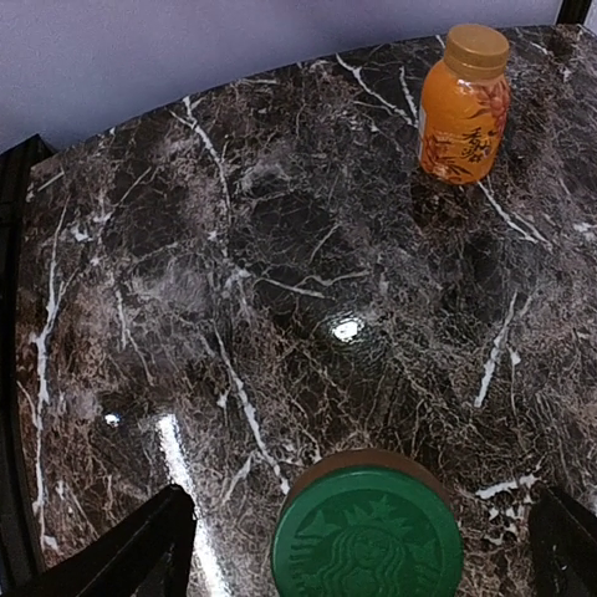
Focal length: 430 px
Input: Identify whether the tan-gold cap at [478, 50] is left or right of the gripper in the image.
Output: Should be right.
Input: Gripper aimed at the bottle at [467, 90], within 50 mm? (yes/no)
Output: no
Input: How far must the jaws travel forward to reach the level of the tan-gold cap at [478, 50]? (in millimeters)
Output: Roughly 198 mm ahead of the tips.
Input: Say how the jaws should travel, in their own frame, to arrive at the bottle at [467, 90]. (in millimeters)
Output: In the gripper's own frame, the offset from the fingertips to the bottle at [467, 90] is 64 mm right, 102 mm up and 211 mm forward.
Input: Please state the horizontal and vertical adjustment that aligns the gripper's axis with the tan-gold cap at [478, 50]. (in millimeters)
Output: The gripper should go 67 mm right and 127 mm up.
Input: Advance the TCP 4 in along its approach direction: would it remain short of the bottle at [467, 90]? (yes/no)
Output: yes
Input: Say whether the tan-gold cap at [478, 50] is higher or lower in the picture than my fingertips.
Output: The tan-gold cap at [478, 50] is higher in the picture.
